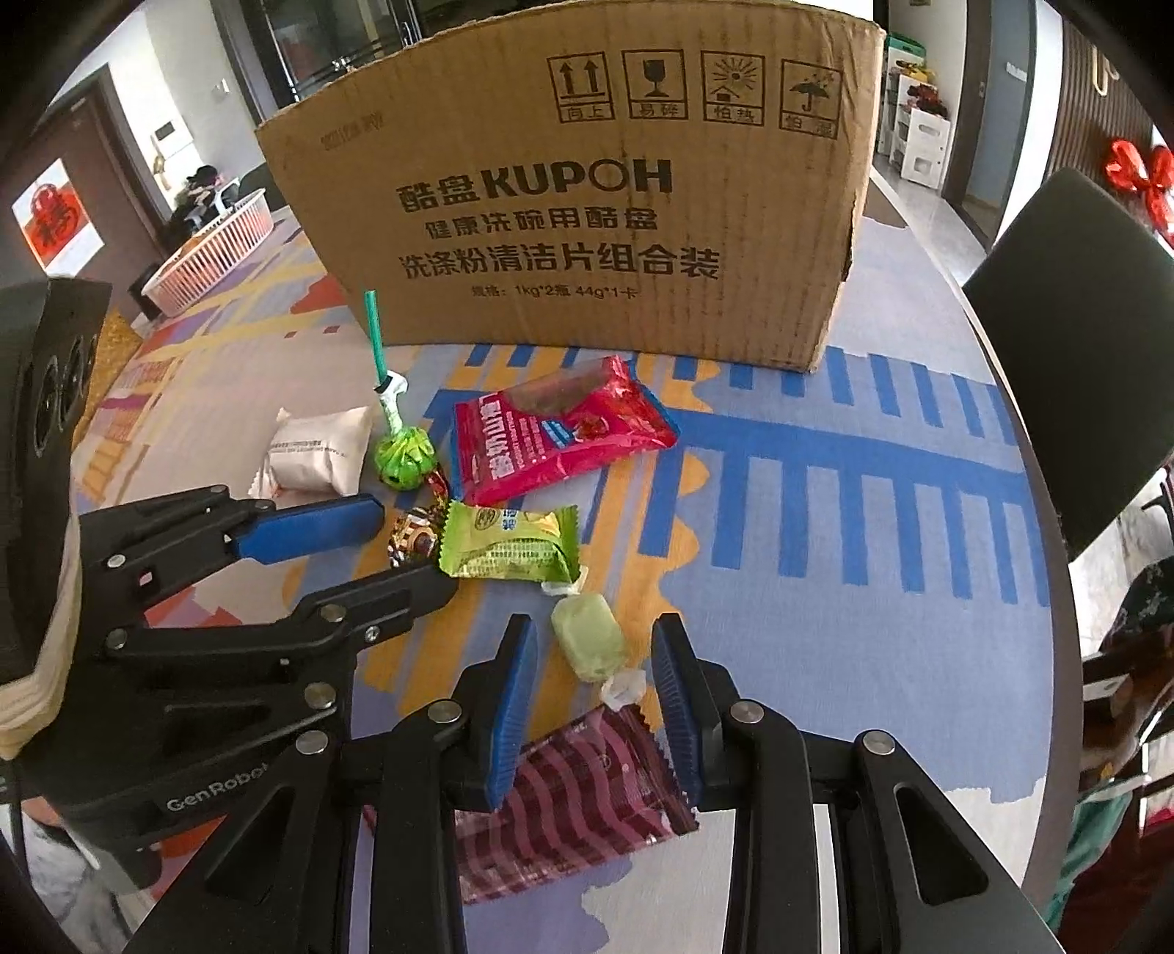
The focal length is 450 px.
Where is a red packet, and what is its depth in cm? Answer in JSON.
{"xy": [532, 435], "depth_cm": 15.6}
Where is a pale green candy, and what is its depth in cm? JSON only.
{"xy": [588, 634], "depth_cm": 12.4}
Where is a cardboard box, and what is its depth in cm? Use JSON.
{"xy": [593, 173], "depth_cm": 11.5}
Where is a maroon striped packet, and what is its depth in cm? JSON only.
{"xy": [596, 793], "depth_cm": 10.5}
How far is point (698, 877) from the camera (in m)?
0.094
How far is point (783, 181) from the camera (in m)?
0.100
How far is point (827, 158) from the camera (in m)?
0.088
